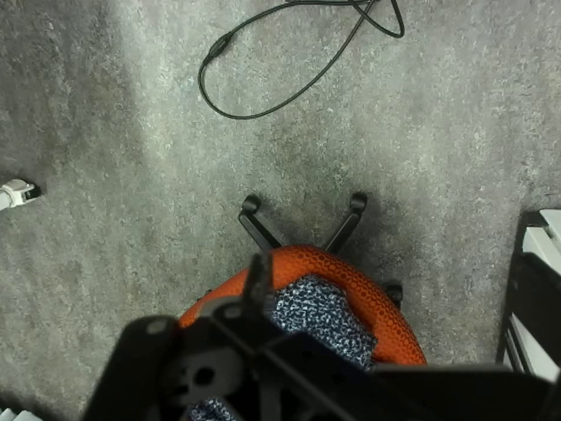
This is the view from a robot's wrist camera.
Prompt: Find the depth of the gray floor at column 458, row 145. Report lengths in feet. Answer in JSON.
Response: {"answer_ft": 3.9}

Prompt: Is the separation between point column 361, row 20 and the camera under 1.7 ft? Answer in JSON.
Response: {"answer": false}

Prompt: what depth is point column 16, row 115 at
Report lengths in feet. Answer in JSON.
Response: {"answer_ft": 5.2}

